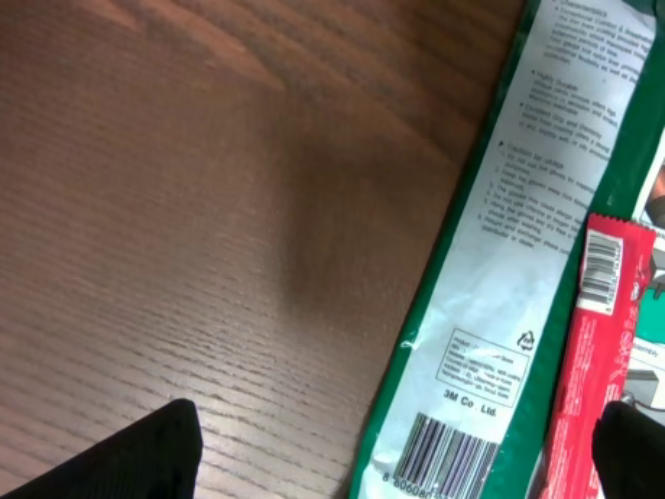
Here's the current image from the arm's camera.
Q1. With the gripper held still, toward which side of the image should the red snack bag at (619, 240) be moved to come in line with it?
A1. left

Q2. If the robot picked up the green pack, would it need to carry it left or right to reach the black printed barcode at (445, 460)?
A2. left

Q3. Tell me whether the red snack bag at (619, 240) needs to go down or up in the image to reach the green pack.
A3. up

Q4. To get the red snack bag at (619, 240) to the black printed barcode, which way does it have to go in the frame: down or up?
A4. down

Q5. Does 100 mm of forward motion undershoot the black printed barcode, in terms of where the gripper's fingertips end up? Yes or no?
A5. No

